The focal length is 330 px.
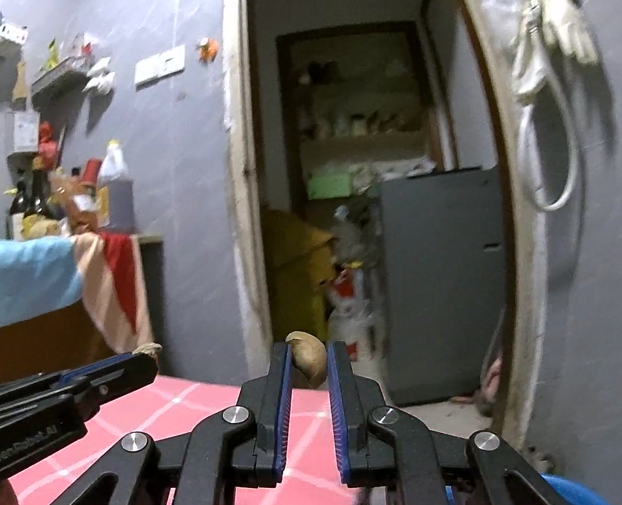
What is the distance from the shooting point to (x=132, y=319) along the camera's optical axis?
2.116ft

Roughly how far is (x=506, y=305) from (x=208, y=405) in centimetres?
80.5

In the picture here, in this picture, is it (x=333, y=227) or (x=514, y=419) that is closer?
(x=514, y=419)

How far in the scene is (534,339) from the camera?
0.687 metres

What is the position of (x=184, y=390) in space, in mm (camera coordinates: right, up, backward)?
(-185, -201, -427)

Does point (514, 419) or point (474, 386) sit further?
point (474, 386)

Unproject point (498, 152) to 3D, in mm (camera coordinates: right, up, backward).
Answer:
(519, 281, -778)

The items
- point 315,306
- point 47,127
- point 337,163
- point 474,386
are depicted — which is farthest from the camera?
point 337,163

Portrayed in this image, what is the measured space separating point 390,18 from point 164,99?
1.814 metres

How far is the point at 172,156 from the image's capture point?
798 millimetres

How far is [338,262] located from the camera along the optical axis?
1806 millimetres

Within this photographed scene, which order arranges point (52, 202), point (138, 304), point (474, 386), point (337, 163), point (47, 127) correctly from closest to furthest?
point (138, 304) < point (52, 202) < point (47, 127) < point (474, 386) < point (337, 163)

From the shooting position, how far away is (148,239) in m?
0.756

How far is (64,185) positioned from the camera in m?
0.682

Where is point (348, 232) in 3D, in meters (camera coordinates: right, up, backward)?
(0.196, 0.104, -1.743)

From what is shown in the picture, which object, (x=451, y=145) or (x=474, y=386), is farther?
(x=451, y=145)

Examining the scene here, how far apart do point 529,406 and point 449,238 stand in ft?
2.017

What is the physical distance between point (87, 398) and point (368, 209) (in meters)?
1.429

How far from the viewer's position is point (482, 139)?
1.273 meters

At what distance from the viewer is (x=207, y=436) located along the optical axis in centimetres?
6.7

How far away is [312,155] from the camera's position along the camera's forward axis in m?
2.005

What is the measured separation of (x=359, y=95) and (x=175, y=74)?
1461 millimetres

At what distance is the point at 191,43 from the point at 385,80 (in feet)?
4.908
